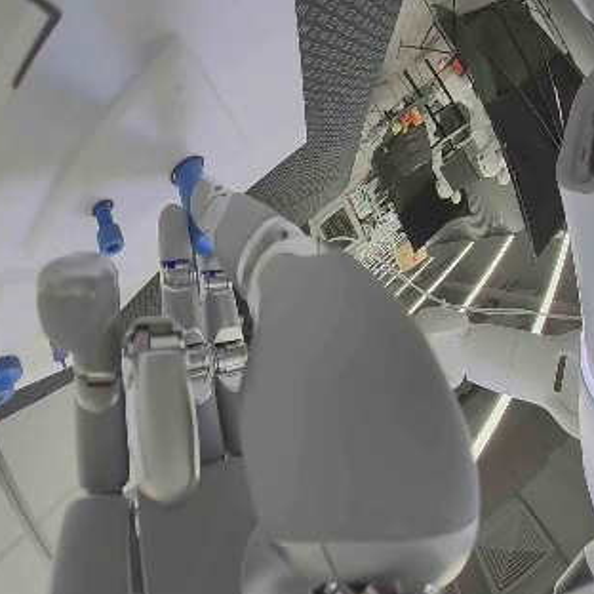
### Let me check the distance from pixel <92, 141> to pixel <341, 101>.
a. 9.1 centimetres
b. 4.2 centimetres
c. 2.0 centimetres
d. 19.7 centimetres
d. 19.7 centimetres

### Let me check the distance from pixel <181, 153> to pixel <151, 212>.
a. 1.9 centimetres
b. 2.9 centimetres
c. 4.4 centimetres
c. 4.4 centimetres

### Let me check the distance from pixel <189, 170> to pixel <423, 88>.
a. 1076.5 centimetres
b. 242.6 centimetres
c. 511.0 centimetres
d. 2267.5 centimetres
b. 242.6 centimetres

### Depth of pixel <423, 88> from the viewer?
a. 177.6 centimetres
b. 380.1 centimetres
a. 177.6 centimetres

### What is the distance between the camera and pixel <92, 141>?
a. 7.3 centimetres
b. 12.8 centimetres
a. 7.3 centimetres

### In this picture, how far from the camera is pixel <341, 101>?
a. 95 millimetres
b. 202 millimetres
b. 202 millimetres

